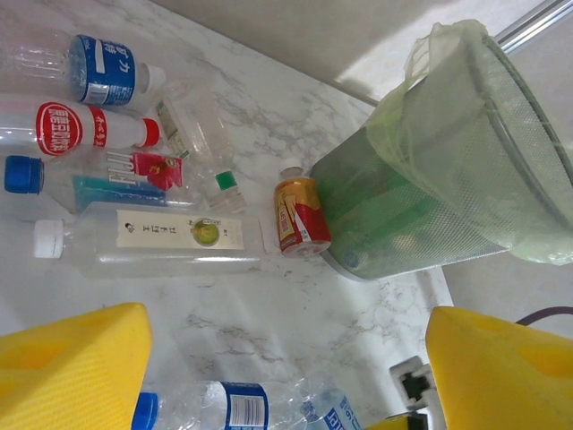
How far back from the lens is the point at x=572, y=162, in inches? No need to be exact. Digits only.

18

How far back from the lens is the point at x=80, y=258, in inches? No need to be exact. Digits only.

12

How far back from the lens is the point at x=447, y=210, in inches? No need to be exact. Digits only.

14

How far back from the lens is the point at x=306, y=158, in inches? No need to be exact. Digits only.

23

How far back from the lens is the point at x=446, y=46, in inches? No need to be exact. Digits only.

14

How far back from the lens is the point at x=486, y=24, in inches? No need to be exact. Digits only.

27

